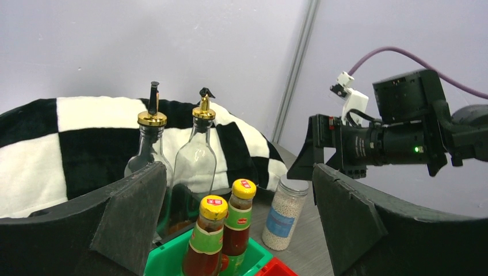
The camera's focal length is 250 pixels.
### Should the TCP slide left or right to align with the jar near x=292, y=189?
Right.

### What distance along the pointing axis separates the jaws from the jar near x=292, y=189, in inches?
5.4 in.

